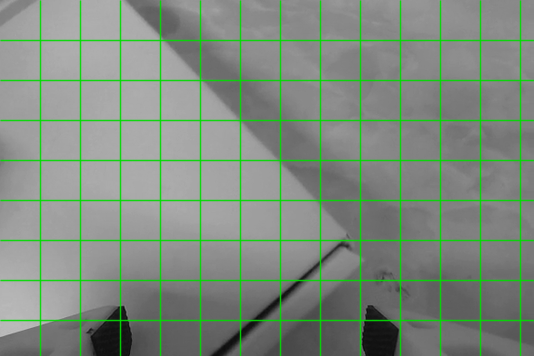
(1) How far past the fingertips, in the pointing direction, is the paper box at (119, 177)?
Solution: Approximately 3.1 cm.
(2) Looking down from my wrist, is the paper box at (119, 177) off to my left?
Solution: yes
